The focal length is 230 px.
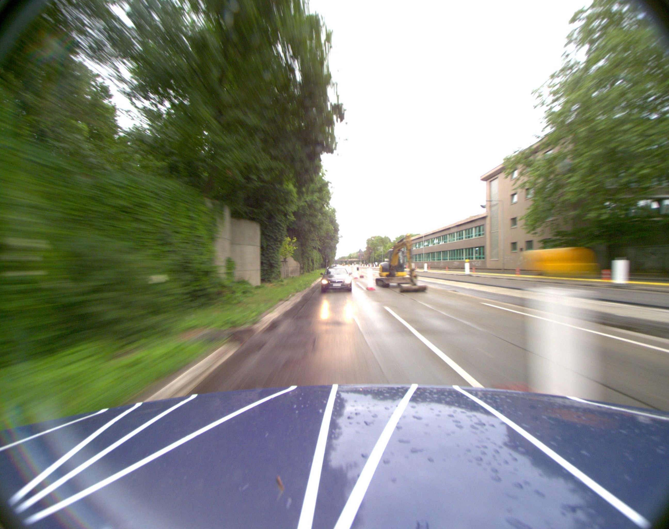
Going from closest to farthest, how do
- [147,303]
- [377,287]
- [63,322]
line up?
[63,322], [147,303], [377,287]

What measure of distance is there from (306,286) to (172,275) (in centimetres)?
913

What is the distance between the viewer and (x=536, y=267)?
3140 cm

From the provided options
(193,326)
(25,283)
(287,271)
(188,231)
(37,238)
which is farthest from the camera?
(287,271)

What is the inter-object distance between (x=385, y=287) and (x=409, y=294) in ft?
9.19

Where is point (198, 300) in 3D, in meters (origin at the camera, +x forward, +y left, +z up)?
(7.89, 4.60, -1.12)

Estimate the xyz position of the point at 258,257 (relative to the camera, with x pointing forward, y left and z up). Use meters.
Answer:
(15.01, 4.92, 0.63)

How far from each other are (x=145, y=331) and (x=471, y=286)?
1624 centimetres

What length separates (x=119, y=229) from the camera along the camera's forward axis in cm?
678

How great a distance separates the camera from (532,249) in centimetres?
3239

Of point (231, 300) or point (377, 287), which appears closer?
point (231, 300)

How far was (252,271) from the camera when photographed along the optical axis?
14171mm

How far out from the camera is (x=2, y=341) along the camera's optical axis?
10.4 ft

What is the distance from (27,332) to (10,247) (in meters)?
1.25

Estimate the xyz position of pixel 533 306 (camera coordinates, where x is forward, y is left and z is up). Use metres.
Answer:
(8.29, -6.98, -1.38)

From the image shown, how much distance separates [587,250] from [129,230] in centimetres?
3957

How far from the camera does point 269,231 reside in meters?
16.7

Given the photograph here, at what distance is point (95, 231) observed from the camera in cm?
636

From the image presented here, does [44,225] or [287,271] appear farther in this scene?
[287,271]

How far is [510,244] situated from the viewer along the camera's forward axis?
36.2 meters

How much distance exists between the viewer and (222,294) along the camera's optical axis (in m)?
8.31

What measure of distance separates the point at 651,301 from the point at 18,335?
15819 millimetres
